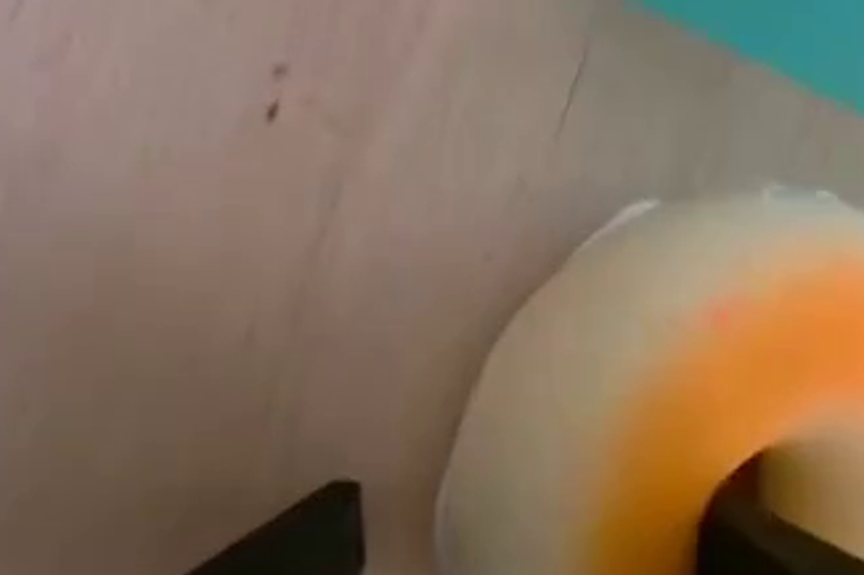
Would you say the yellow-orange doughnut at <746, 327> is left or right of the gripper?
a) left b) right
b
